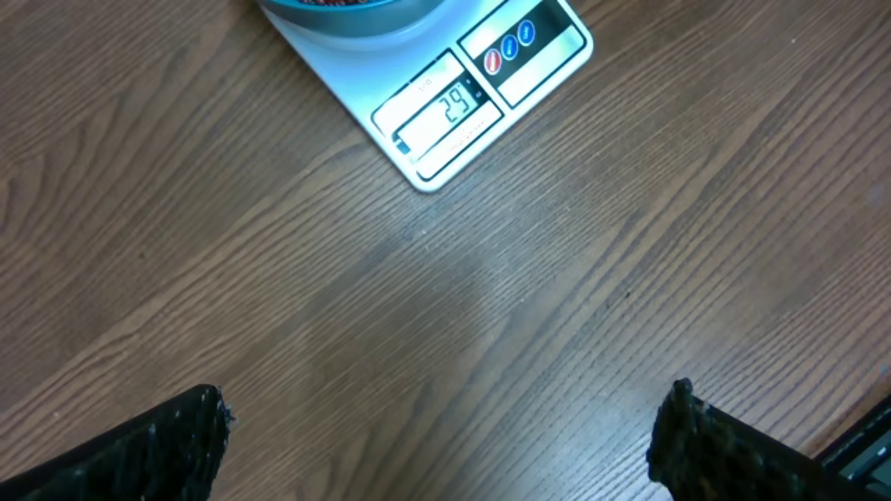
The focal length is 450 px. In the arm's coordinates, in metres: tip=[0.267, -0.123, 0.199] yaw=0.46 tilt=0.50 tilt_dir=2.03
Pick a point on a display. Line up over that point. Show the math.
Display: pixel (448, 109)
Spot straight below the gripper: (445, 316)
Gap right in the picture ≈ 0.001 m
Gap up in the picture ≈ 0.133 m
Picture right, in the arm's axes = (cos(yaw), sin(yaw)) = (cos(0.46), sin(0.46)) = (0.896, 0.444)
Picture up, in the arm's axes = (-sin(yaw), cos(yaw)) = (-0.444, 0.896)
Move = gap right × picture right + gap up × picture up = 0.001 × (0.896, 0.444) + 0.133 × (-0.444, 0.896) = (-0.058, 0.120) m
New position = tip + move = (0.267, -0.123) + (-0.058, 0.120) = (0.209, -0.003) m
Distance to move = √((-0.058)² + 0.120²) = 0.133 m
Lined up already (within 0.02 m)? 0.133 ≥ 0.02, so no
